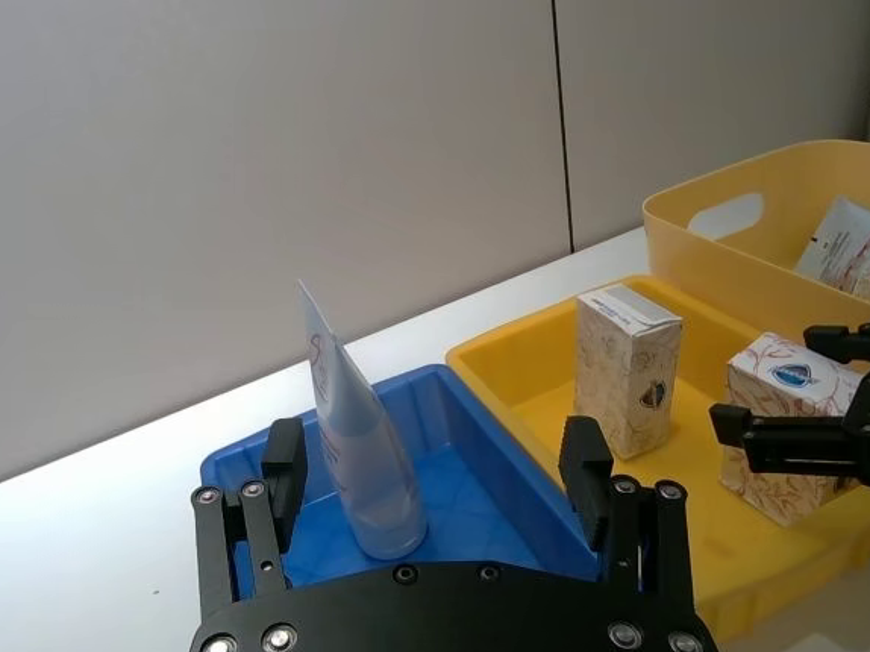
Width-wise, the small cream carton at column 628, row 352 comes in at 6.5 centimeters.
The Euclidean distance from the large yellow bin at column 741, row 273 to the small cream carton at column 628, row 352 measures 10.2 centimeters.
In camera coordinates, the small cream carton at column 628, row 352 has a depth of 34.0 centimeters.
